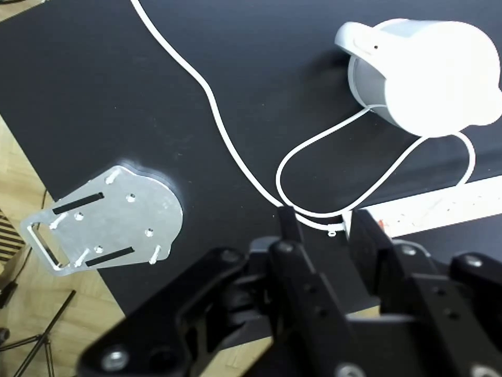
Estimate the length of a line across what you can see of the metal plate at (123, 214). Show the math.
True size ≈ 16.5 cm
Edge pixels: (81, 186), (128, 265)
Size in pixels = √((128 − 81)² + (265 − 186)²) = 92 px
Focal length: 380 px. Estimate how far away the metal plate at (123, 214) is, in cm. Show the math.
Depth = focal length × true size / size in pixels = 380 × 16.5 / 92 = 68.2 cm
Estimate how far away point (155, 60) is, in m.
0.581
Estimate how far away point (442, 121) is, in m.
0.419
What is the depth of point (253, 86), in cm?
59.5
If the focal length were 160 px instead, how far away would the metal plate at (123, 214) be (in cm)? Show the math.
Depth = focal length × true size / size in pixels = 160 × 16.5 / 92 = 28.7 cm
